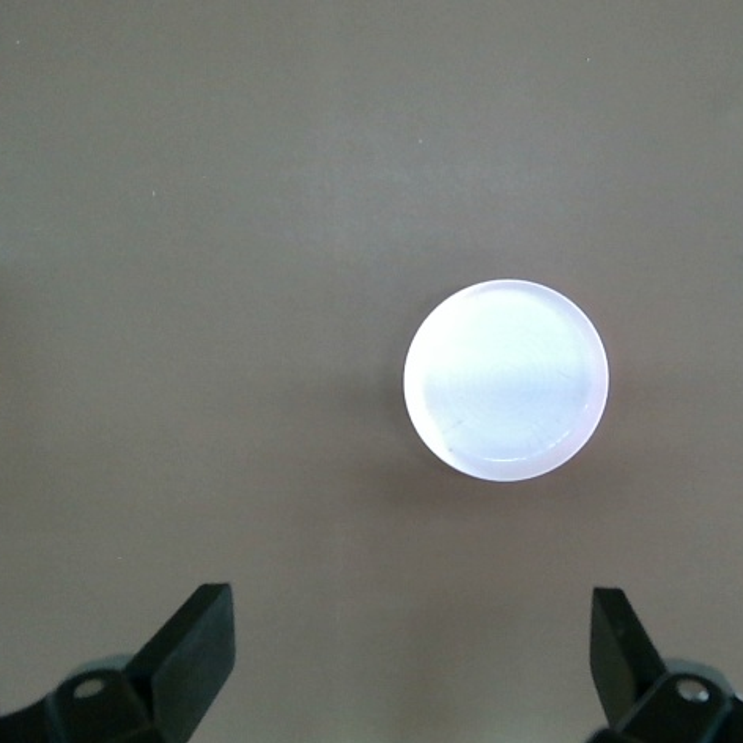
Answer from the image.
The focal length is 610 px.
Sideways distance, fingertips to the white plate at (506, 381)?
58 millimetres right
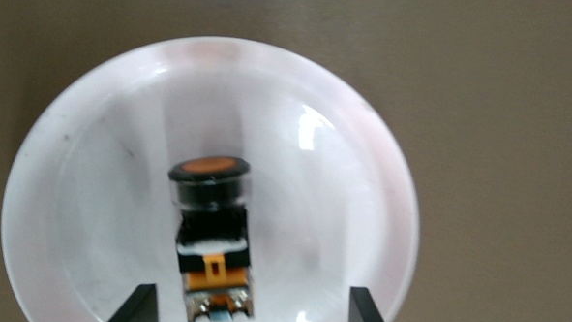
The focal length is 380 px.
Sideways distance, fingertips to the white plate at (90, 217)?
79 millimetres left
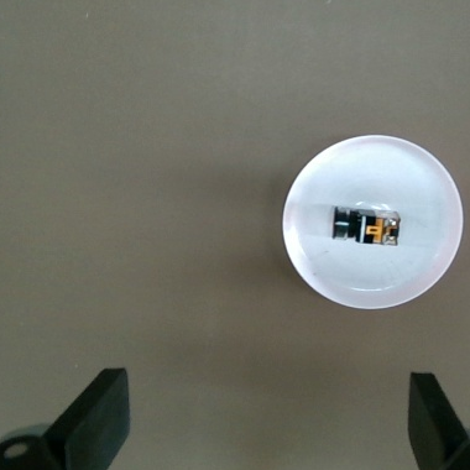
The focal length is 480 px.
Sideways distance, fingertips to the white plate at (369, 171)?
80 millimetres right
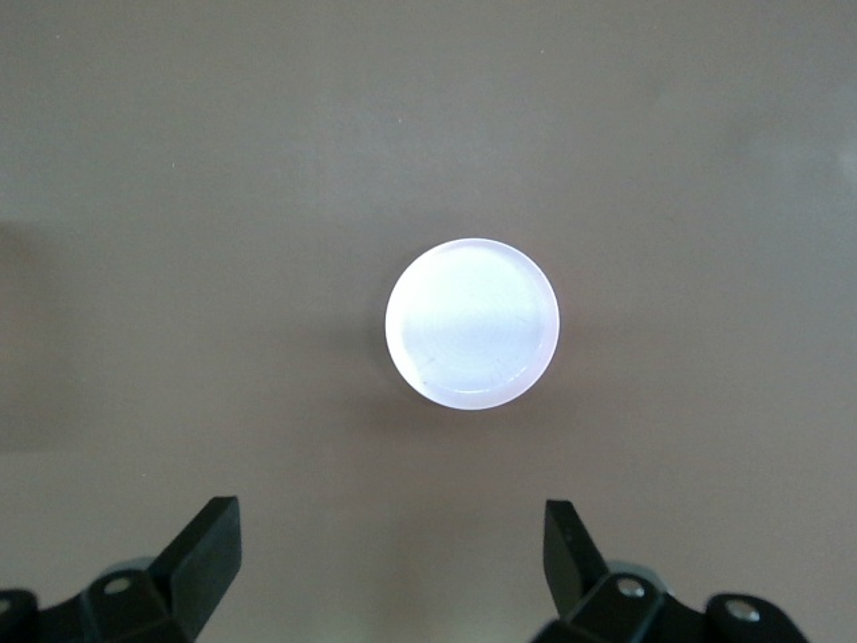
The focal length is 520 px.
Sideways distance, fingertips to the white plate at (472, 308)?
58 millimetres right
